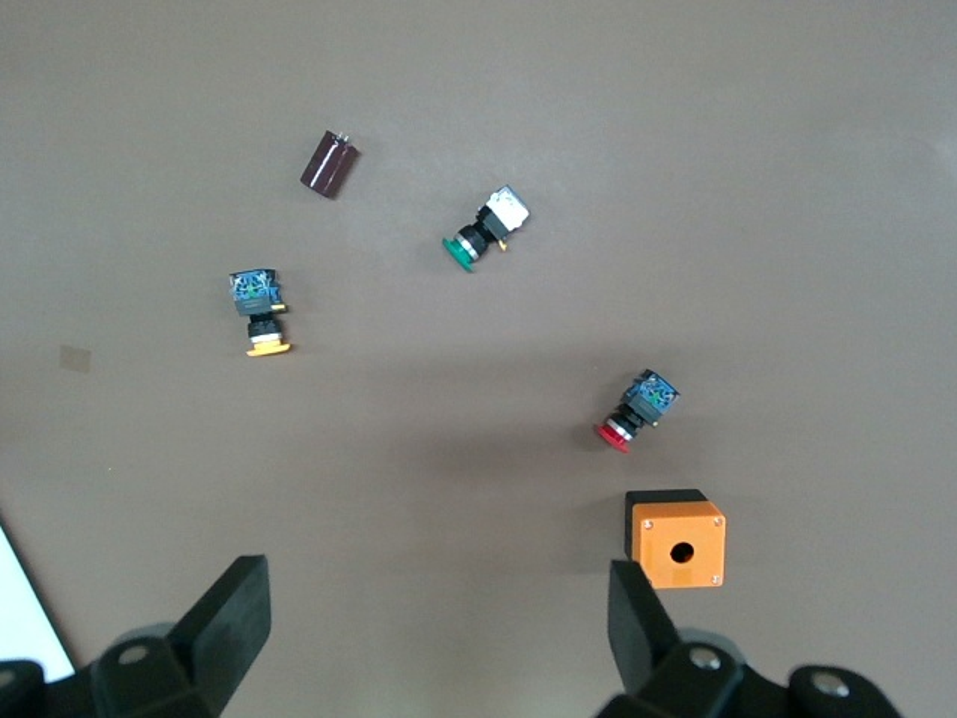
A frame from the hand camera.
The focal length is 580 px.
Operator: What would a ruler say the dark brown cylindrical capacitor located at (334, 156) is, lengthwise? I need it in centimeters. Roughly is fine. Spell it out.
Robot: five centimetres
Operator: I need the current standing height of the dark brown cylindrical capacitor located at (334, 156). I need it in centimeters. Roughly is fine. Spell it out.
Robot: three centimetres
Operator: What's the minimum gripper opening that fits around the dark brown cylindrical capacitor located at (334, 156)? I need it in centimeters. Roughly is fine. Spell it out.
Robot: three centimetres
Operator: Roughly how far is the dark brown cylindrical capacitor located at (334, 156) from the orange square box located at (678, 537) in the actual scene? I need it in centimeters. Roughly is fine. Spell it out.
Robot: forty-six centimetres
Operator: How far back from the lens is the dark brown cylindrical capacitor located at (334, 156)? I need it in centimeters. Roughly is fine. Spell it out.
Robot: fifty centimetres
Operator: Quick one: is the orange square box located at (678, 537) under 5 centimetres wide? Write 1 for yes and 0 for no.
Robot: 0
